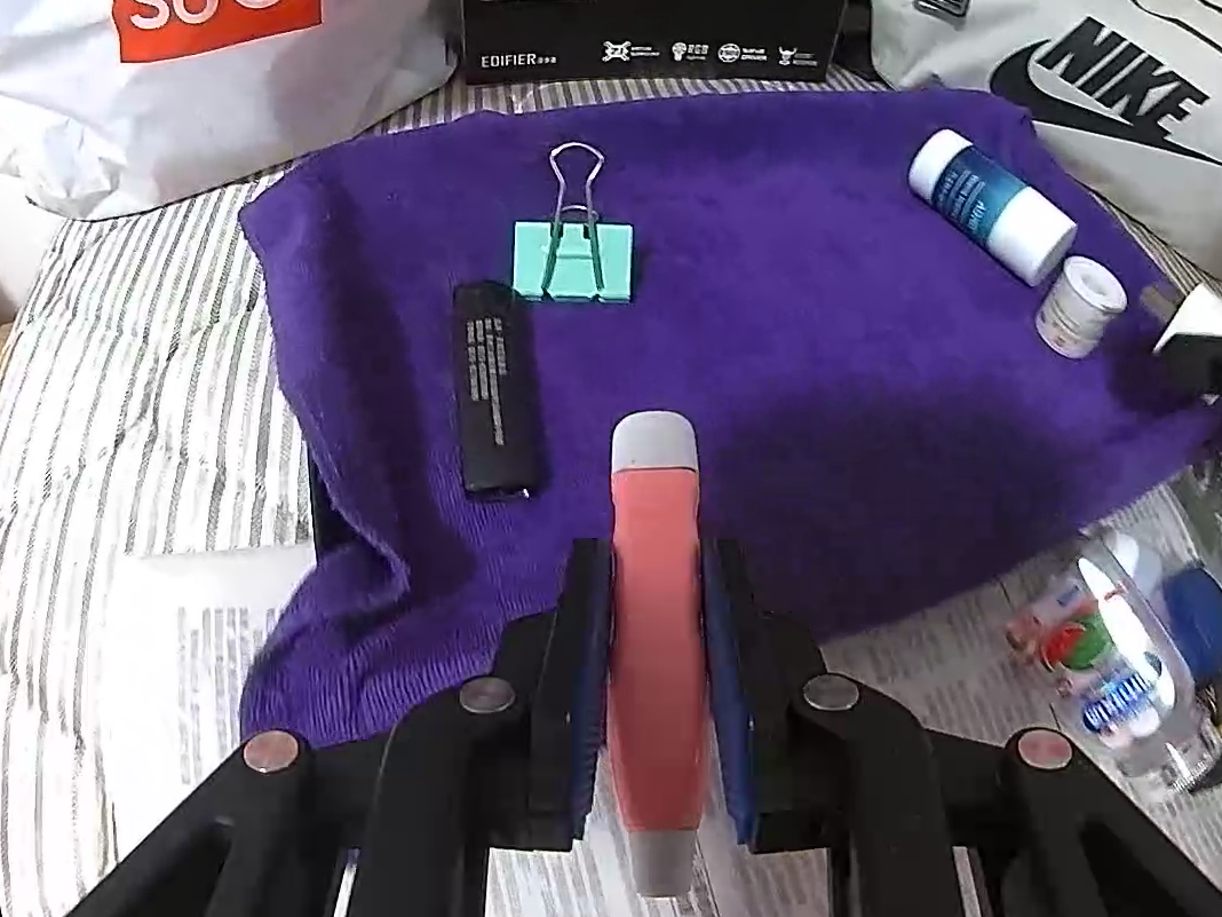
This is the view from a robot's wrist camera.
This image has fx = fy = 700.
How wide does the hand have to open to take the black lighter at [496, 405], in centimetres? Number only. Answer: 2.4
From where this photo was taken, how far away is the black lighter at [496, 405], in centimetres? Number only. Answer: 20.1
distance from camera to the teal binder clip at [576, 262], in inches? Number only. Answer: 9.4
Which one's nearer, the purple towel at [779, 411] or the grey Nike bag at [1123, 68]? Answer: purple towel
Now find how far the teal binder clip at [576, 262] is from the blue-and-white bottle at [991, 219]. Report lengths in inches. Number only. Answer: 6.9
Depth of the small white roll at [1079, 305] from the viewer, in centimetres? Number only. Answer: 23.7
